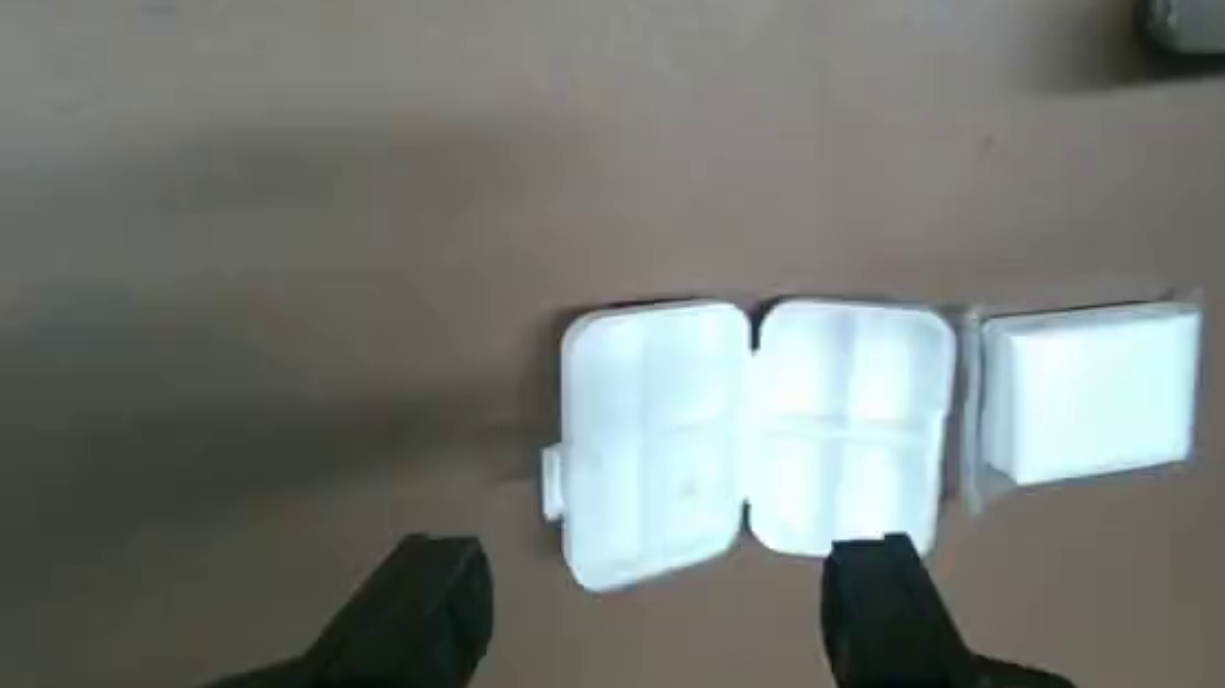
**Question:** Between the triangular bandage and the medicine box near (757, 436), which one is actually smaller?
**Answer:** The triangular bandage

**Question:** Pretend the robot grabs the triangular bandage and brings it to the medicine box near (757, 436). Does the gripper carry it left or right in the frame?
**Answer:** Left

